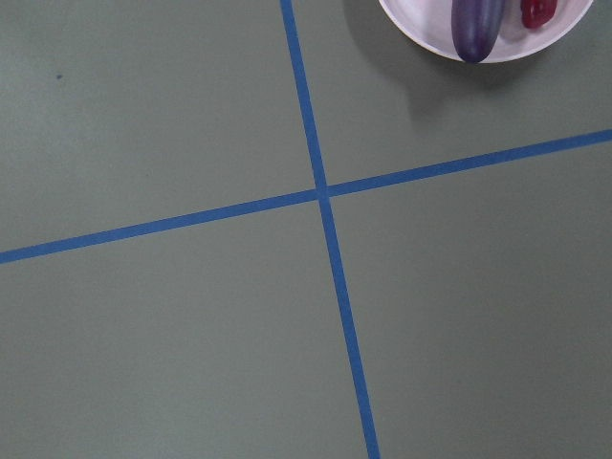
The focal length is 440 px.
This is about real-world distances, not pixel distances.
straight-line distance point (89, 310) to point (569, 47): 20 inches
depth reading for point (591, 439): 15 inches
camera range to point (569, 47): 16 inches
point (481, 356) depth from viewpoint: 15 inches
